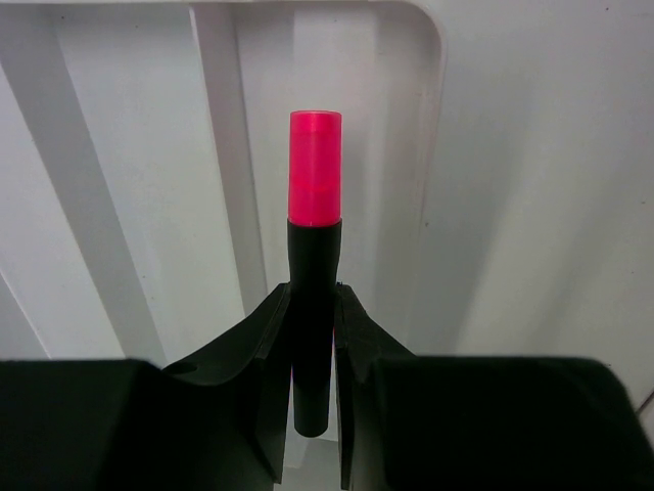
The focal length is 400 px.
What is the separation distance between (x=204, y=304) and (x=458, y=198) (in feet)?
0.52

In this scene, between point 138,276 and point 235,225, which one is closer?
point 235,225

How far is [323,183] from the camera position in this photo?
10.8 cm

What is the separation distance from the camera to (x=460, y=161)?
169mm

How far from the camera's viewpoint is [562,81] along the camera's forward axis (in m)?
0.15

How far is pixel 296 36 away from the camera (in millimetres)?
152

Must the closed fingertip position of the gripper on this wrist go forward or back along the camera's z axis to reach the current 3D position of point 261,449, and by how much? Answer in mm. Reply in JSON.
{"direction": "back", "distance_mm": 77}

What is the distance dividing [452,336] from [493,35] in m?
0.15

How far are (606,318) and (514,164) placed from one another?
0.10 m

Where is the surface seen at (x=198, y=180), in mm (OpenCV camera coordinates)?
(-64, -32, 195)

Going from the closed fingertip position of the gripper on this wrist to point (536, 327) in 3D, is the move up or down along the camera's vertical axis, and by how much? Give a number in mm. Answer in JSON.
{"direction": "down", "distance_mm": 25}

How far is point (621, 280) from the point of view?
18.6 cm

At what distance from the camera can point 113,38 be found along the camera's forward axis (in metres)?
0.16

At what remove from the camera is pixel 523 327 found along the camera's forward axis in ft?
0.69

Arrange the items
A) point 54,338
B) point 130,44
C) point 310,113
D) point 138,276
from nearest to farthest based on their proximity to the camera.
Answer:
point 310,113 < point 130,44 < point 138,276 < point 54,338

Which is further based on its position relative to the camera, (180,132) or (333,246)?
(180,132)

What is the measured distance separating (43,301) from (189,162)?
16.7cm

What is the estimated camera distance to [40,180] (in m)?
0.21

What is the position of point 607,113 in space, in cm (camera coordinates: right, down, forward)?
(10.4, -5.0, 14.9)

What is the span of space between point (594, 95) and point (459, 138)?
0.05 m

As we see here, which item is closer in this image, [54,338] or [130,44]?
[130,44]

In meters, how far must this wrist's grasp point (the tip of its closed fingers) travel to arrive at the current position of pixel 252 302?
0.09

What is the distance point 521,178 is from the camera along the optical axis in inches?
6.63

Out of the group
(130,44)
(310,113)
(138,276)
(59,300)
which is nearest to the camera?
(310,113)

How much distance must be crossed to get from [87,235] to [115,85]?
0.07 m

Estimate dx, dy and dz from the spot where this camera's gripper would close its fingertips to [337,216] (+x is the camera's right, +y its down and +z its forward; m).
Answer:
(0.009, -0.027, -0.035)

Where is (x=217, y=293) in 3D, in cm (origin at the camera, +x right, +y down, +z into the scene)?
(-6.7, 2.8, 23.4)
